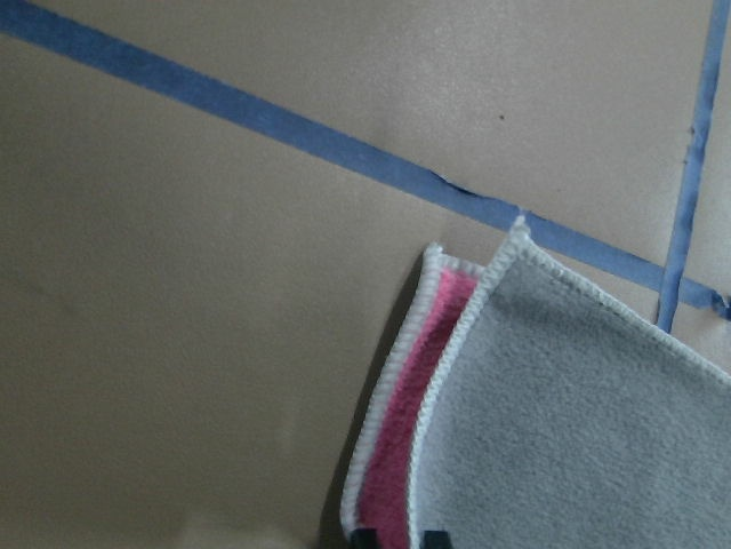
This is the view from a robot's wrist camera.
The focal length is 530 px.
The camera sees pixel (82, 175) at a depth of 5.5 inches.
In this image, the depth of pixel (150, 420) is roughly 5.6 inches.
Along the optical axis, pixel (625, 244) is offset behind pixel (134, 222) by 2.4 inches.
In this image, the depth of pixel (565, 284) is roughly 7.0 inches.
The distance of pixel (189, 193) from pixel (82, 175) is about 1.1 inches.
The 3D distance between pixel (625, 244) and pixel (134, 222) comes to 6.8 inches.
Between pixel (150, 420) and pixel (70, 93), the distance is 3.5 inches.
The camera is separated from pixel (189, 193) by 5.9 inches.
